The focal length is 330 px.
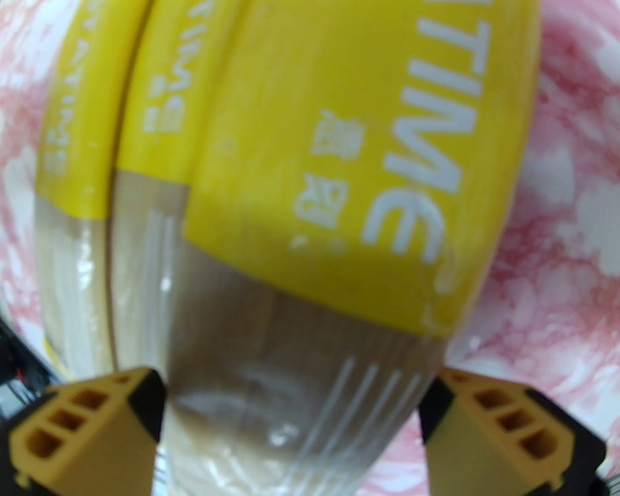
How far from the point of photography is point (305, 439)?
72mm

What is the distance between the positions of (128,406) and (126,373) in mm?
15

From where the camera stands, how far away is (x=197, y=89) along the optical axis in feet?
0.289

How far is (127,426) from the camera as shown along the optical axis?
0.065 metres

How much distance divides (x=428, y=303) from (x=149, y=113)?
103mm

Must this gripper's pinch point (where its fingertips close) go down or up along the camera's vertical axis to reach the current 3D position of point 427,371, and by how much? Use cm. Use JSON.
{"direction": "up", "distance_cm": 1.8}

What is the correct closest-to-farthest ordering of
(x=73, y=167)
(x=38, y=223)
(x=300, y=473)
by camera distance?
(x=300, y=473) < (x=73, y=167) < (x=38, y=223)

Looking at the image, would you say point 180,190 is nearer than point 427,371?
No

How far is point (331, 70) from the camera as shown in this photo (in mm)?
60

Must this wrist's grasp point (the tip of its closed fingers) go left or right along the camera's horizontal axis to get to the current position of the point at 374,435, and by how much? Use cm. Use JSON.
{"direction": "right", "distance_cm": 1.9}

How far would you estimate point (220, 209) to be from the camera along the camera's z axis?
7.7cm

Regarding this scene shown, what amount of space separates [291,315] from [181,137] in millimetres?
62

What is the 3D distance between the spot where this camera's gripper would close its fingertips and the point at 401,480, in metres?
0.113

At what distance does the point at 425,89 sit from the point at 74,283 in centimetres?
16.2

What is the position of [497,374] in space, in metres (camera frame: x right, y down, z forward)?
(0.090, 0.061, 0.107)

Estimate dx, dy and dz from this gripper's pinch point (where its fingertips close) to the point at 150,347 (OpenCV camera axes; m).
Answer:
(-0.057, -0.005, 0.022)

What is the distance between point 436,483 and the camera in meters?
0.064

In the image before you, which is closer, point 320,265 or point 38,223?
point 320,265

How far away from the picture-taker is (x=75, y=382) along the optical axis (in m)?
0.068

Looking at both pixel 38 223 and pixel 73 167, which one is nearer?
pixel 73 167

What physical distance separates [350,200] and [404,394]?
0.151 ft

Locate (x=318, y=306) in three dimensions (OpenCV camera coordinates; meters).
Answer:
(0.006, 0.015, 0.067)

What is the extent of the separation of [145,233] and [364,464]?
104mm

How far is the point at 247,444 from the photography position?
80 millimetres

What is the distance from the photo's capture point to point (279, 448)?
76 mm

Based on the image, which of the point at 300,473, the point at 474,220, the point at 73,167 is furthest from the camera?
the point at 73,167

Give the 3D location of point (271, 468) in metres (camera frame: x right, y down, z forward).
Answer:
(-0.006, 0.071, 0.078)
